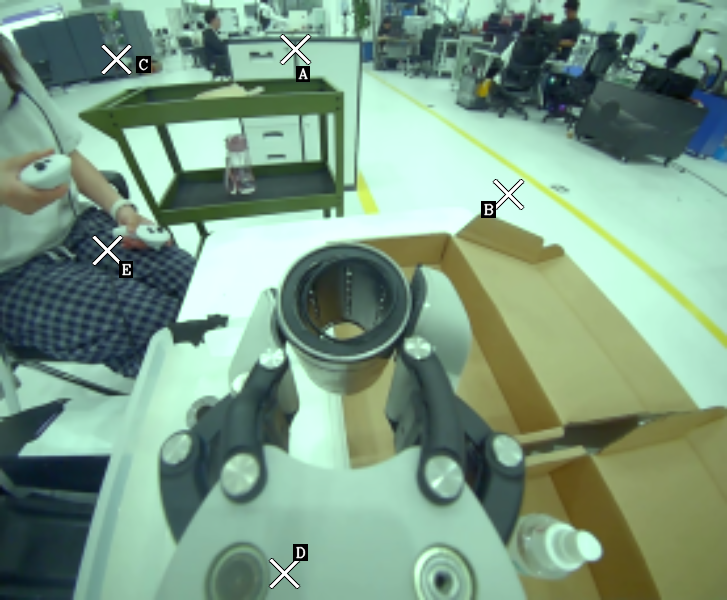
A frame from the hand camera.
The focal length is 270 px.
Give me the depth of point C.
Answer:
4466 mm
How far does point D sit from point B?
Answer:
2400 mm
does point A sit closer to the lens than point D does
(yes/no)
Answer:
no
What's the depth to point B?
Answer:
1980 mm
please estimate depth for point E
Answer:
614 mm
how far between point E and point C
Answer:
6722 mm
